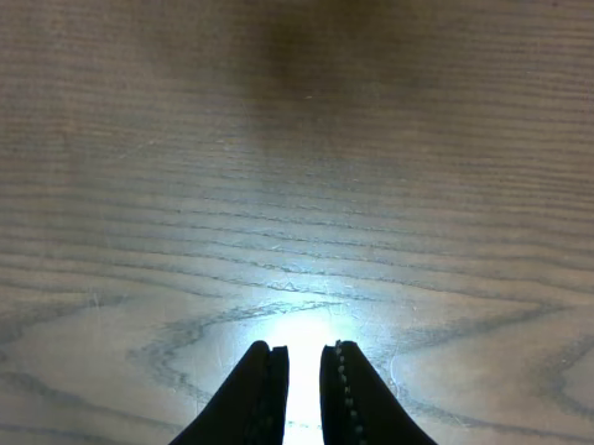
Please tell me the depth of pixel (1, 173) as seen from the camera. -> It's about 0.186 metres away.
Pixel (1, 173) to pixel (301, 262), how far? -> ~0.144 metres
Need depth of pixel (301, 262) from the camera. -> 0.196 metres from the camera.
what depth is pixel (363, 145) at -> It's 0.185 metres away.
Find the depth of pixel (66, 36). -> Pixel (66, 36) sits about 0.174 metres away.
Looking at this photo, what's the depth of pixel (206, 98)? -> About 0.180 metres.
